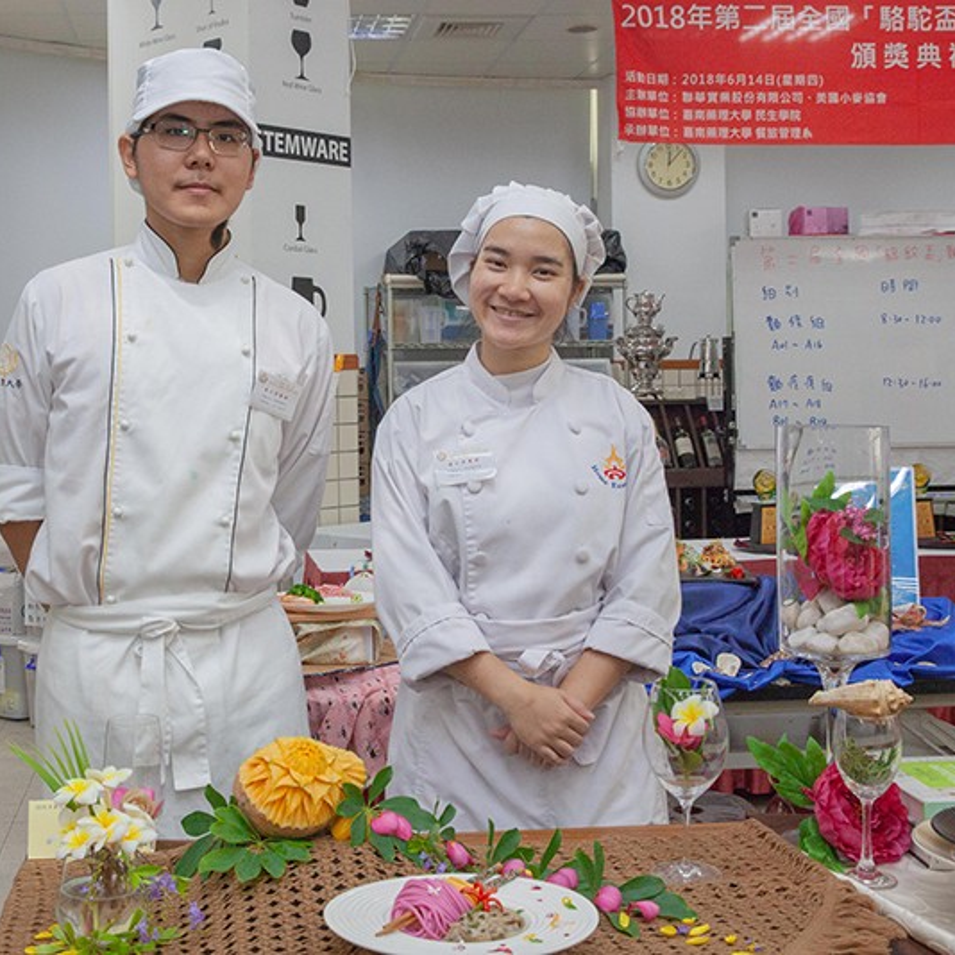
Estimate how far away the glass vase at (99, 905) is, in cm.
121.3
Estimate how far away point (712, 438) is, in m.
7.652
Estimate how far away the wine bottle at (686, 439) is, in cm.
756.6
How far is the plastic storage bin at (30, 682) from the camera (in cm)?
598.0
